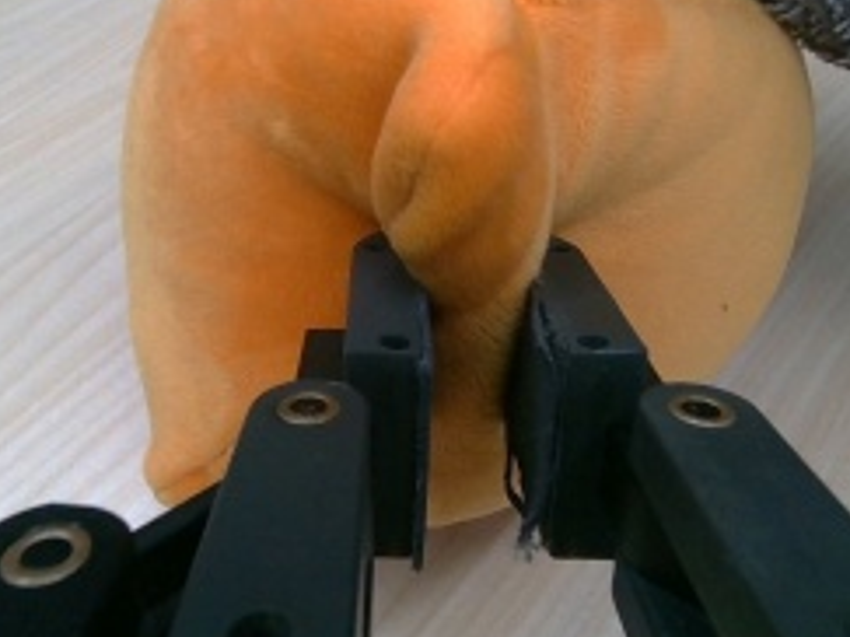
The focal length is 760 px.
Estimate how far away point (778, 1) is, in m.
0.124
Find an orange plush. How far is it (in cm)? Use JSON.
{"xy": [452, 68], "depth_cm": 8.0}
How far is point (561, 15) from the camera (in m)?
0.107
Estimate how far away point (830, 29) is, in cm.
12.4
